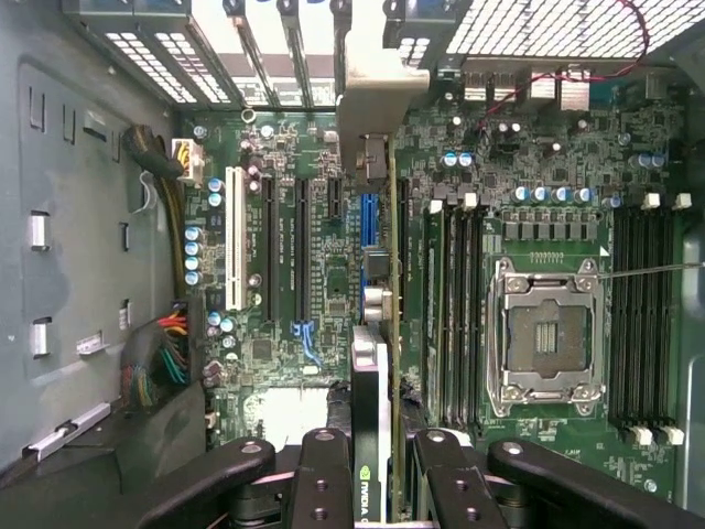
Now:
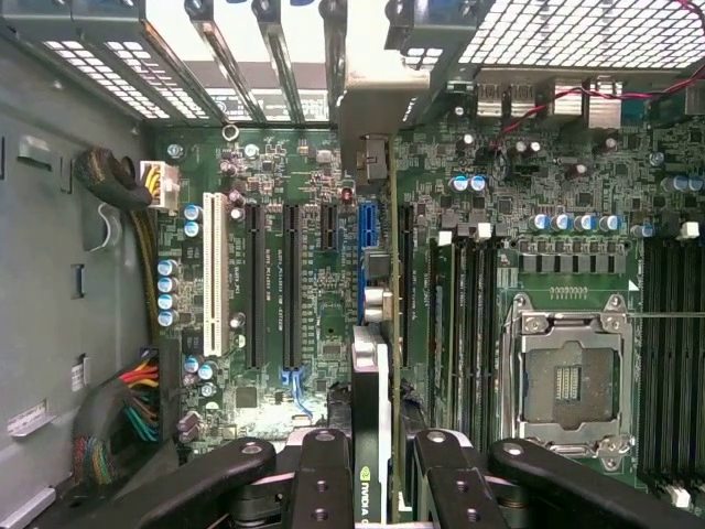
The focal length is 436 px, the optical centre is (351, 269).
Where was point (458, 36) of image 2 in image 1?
[442, 28]
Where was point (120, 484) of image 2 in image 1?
[161, 405]
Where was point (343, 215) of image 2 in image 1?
[347, 188]
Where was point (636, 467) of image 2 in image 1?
[607, 413]
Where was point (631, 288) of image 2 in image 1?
[603, 253]
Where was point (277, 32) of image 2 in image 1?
[295, 26]
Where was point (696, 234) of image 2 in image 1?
[657, 204]
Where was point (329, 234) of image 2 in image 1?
[335, 204]
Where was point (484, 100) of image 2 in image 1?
[470, 87]
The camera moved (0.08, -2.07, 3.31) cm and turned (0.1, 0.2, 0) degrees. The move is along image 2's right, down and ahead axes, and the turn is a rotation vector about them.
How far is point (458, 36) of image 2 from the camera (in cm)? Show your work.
Match in image 1: (442, 28)
Lens distortion: small
Without the rotation = (442, 28) rotated by (-0.1, -0.2, 0) degrees = (440, 29)
Parallax in x = 440 - 458 = -18 px
Pixels from centre = 440 - 351 = 89 px
Depth = (focal length * move right - pixels from centre * move ahead) / parallax = (436 * 0.08 - 89 * 3.31) / (-18) = (34.88 - 294.59) / (-18) = -259.71 / (-18) = 14.4 cm
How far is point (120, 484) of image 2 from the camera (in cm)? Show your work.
Match in image 1: (161, 405)
Lens distortion: small
Without the rotation = (161, 405) rotated by (-0.1, -0.2, 0) degrees = (159, 406)
Parallax in y = 406 - 484 = -78 px
Pixels from centre = 406 - 269 = 137 px
Depth = (focal length * move down - pixels from centre * move ahead) / parallax = (436 * (-2.07) - 137 * 3.31) / (-78) = (-902.52 - 453.47) / (-78) = -1355.99 / (-78) = 17.4 cm
